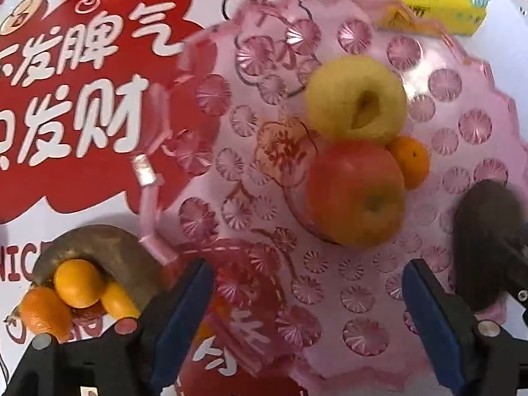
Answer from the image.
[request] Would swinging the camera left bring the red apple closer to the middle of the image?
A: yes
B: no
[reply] B: no
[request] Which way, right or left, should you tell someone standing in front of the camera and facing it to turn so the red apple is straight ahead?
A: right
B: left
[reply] B: left
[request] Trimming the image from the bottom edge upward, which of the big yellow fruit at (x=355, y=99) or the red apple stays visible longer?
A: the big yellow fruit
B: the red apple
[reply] A: the big yellow fruit
